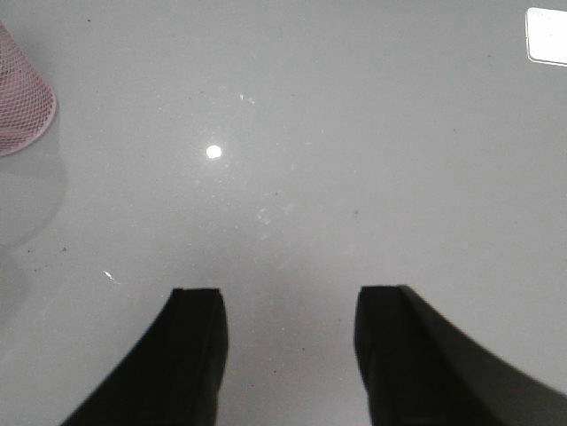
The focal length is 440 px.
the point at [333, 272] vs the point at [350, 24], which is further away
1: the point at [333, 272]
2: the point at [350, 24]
2: the point at [350, 24]
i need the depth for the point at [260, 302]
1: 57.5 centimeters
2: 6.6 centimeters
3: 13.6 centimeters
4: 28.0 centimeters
4: 28.0 centimeters
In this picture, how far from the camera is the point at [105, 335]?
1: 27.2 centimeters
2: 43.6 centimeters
1: 27.2 centimeters
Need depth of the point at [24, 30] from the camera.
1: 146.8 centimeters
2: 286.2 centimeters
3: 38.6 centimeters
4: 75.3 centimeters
3: 38.6 centimeters
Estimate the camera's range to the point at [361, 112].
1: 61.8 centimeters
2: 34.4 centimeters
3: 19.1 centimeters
2: 34.4 centimeters
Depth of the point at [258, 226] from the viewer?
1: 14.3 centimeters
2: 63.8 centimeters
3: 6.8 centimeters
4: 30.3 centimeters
4: 30.3 centimeters
